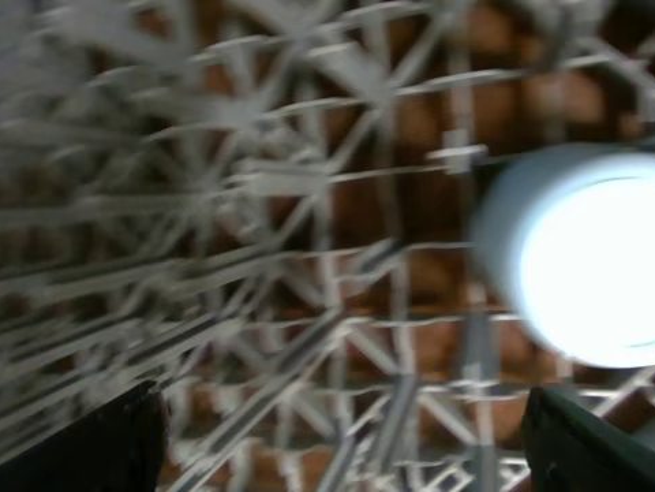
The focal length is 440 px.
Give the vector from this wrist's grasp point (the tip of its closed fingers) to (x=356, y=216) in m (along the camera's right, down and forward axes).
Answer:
(0.012, -0.050, 0.135)

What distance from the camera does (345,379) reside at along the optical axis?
25.2cm

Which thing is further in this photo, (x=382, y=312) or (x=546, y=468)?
(x=382, y=312)

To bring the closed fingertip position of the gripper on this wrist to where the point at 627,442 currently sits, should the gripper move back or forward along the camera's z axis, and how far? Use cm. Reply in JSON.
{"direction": "back", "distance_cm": 2.9}

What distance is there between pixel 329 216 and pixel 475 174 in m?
0.08

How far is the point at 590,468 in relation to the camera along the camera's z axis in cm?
6.9

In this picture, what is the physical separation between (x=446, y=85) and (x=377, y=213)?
70mm

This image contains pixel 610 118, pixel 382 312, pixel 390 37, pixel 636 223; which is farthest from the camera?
pixel 382 312

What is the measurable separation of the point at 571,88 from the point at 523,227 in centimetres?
11.4

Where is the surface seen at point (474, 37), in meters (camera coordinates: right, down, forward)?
(0.068, -0.096, 0.202)

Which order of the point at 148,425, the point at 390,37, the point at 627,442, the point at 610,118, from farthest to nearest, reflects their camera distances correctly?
the point at 390,37
the point at 610,118
the point at 148,425
the point at 627,442

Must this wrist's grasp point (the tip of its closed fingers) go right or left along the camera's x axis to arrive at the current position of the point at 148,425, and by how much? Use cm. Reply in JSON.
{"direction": "left", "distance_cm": 3.8}

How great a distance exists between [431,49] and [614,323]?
0.491 ft

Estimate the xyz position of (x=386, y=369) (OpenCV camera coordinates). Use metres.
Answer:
(0.033, 0.068, 0.242)

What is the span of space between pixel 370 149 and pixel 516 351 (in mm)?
122

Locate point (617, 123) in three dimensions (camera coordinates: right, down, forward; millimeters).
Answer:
(126, -53, 186)

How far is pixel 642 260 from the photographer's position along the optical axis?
111 mm

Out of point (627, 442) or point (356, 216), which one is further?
point (356, 216)

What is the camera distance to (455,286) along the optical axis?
0.716ft

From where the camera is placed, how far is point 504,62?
7.81 inches

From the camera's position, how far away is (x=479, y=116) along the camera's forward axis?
20.4 centimetres

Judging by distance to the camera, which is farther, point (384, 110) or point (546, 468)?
point (384, 110)

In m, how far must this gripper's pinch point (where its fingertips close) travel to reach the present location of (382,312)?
0.14

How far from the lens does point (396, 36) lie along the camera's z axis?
211mm

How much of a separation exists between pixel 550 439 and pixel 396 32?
0.19 meters

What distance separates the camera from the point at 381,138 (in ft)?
0.72

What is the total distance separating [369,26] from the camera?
21.4cm
